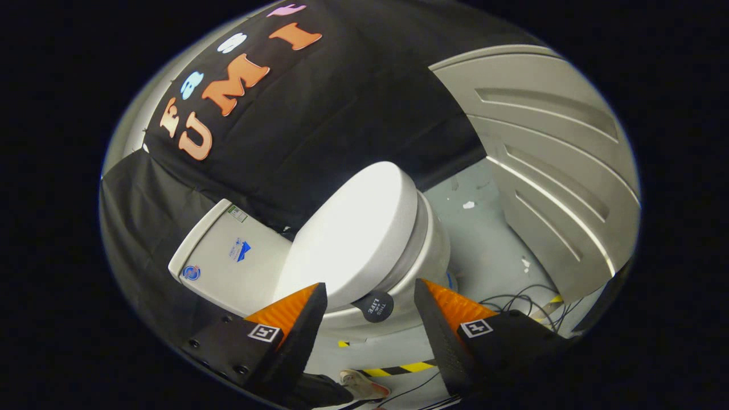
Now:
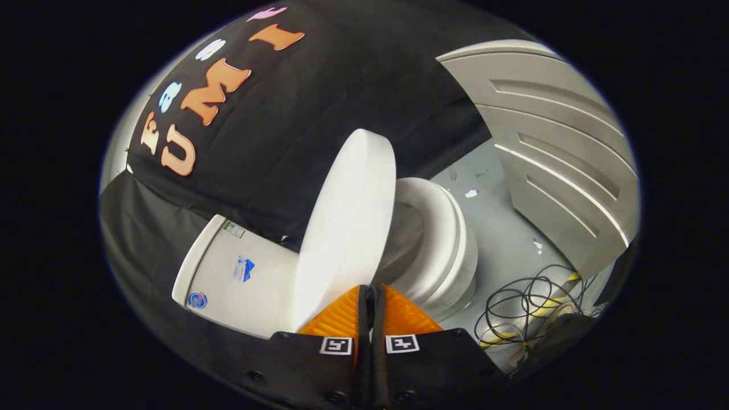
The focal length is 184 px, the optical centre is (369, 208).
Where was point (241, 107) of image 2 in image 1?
[258, 102]
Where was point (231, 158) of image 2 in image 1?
[244, 149]
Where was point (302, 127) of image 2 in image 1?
[314, 126]
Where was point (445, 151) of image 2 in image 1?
[451, 160]
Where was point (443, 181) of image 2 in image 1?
[445, 191]
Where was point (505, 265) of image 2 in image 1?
[489, 279]
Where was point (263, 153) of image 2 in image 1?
[275, 147]
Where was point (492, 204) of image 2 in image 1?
[487, 217]
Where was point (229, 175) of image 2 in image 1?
[241, 164]
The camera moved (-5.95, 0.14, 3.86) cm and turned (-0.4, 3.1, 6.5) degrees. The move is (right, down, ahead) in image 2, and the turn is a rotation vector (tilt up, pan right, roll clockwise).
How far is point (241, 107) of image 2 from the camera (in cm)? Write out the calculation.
Same point in image 1: (258, 102)
Lens distortion: too large to triangulate
Depth: about 62.9 cm
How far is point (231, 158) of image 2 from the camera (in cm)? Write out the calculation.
Same point in image 1: (244, 149)
Lens distortion: too large to triangulate
Depth: about 80.5 cm
